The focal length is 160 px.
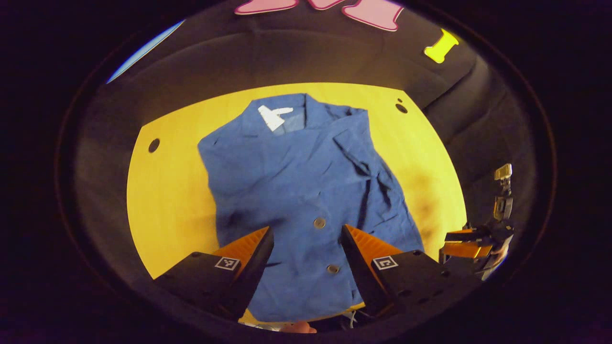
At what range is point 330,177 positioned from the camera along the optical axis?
1.005 ft

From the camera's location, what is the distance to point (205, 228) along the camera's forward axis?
26.4 cm

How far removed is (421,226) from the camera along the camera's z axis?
28.9cm

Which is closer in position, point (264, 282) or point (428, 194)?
point (264, 282)

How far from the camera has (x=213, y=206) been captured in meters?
0.283

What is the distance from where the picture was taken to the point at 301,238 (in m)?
0.258

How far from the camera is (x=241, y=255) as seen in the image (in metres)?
0.082

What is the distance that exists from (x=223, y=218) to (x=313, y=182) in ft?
0.649

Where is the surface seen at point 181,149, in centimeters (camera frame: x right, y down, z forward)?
(-35.2, -8.7, 31.9)

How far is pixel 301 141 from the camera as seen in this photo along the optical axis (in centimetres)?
33.0

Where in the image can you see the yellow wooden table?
(167, 200)

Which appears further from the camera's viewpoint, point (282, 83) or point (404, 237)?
point (282, 83)

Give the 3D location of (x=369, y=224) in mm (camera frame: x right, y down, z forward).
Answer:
(122, 106, 263)

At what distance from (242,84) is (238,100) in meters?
0.057

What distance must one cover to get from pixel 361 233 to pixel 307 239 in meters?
0.162

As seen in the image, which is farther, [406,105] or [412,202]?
[406,105]

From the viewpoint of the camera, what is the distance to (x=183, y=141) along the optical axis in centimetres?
32.5

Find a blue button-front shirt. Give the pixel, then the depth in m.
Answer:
(306, 191), 0.292 m
